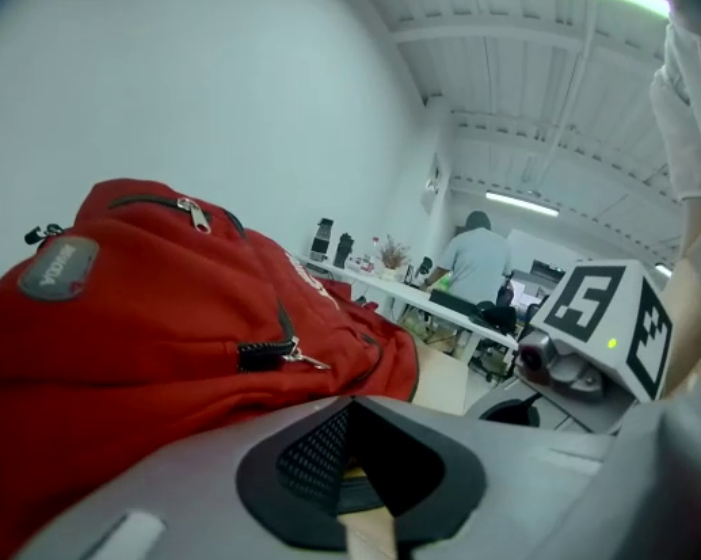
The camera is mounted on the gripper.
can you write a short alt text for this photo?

a wide-angle view of a red backpack beside a gripper in a white room, with a person standing near a table in the background.

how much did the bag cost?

i can't tell what it cost from the photo, since no price is visible.

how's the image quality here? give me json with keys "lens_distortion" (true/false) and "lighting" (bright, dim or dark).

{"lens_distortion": true, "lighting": "bright"}

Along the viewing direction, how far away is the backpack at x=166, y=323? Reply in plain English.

Depth: 0.06 metres.

